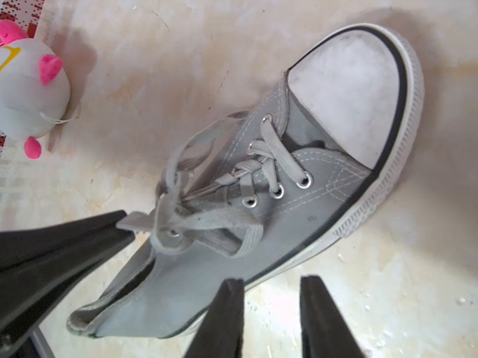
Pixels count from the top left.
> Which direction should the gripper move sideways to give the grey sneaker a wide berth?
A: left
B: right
A
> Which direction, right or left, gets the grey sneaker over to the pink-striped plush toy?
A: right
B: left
B
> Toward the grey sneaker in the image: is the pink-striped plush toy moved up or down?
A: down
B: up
A
